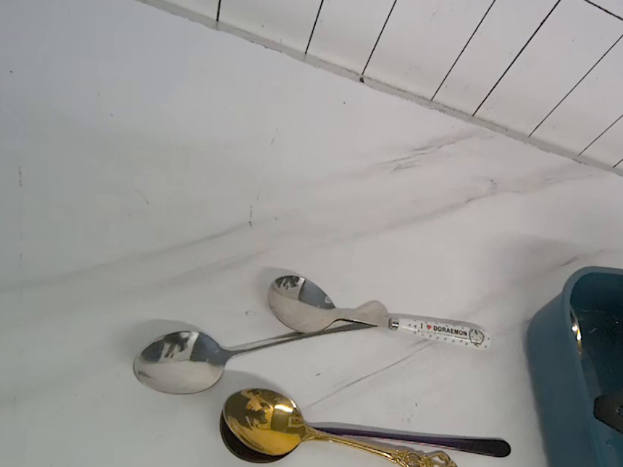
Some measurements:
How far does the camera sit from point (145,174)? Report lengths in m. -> 0.358 metres
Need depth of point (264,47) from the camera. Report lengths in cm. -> 45.2 centimetres
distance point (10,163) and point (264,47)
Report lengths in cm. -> 21.4 centimetres
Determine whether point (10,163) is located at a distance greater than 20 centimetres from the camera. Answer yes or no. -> yes
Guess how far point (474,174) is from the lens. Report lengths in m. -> 0.463 metres
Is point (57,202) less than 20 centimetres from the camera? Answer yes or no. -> no
